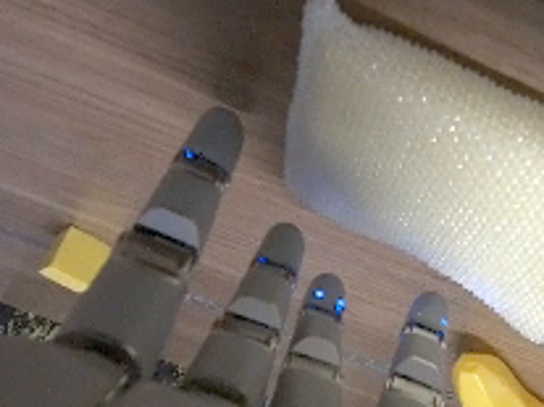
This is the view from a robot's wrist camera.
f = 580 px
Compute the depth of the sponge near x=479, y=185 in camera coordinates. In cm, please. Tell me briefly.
Its depth is about 14.5cm.
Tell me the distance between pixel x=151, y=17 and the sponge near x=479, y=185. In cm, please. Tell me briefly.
Around 10.0cm.
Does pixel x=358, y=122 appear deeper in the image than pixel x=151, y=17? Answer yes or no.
No.
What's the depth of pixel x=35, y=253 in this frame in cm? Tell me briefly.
I'd say 44.2cm.
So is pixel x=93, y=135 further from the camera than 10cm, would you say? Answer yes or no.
Yes.
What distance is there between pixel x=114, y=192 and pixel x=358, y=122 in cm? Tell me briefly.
~17.6cm
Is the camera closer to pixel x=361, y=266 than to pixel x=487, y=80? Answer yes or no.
No.
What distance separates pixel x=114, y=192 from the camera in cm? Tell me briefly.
Estimated at 29.8cm.
